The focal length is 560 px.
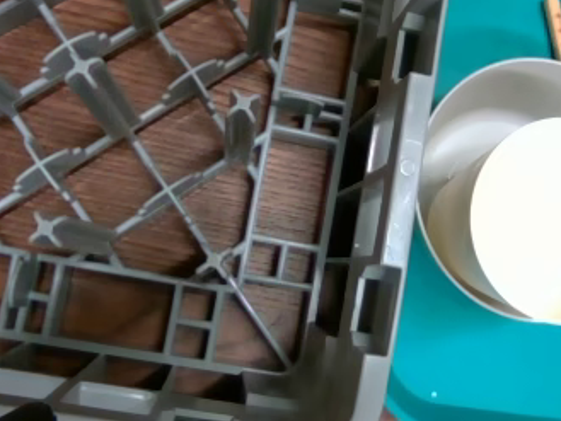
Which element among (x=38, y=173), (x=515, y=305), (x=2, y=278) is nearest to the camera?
(x=515, y=305)

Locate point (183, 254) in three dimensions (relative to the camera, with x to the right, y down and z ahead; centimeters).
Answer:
(-4.6, 2.1, 26.8)

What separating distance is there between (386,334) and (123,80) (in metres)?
0.179

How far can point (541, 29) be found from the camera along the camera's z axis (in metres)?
0.296

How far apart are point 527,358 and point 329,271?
0.119m

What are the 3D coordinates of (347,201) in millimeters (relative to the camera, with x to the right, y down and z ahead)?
(30, -4, 246)

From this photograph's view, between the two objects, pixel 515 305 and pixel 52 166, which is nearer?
pixel 515 305

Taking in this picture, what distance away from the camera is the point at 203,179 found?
0.255 metres

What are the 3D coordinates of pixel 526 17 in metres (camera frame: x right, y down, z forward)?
(0.134, -0.105, 0.296)

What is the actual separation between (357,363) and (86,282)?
0.468ft

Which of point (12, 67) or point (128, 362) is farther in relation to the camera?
point (12, 67)

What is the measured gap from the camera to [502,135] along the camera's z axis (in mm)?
277

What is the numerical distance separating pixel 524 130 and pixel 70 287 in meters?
0.206

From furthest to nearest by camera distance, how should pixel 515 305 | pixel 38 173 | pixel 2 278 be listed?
pixel 2 278, pixel 38 173, pixel 515 305

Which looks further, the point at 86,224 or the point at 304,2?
the point at 304,2

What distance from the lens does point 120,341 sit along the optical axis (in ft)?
0.859

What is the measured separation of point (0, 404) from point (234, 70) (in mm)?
178

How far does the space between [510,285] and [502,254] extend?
1.1 centimetres

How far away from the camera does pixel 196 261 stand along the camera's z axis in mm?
269

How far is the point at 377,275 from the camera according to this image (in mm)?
185

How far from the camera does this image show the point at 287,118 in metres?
0.274

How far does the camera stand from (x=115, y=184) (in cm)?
26.9

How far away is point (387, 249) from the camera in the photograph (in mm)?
177
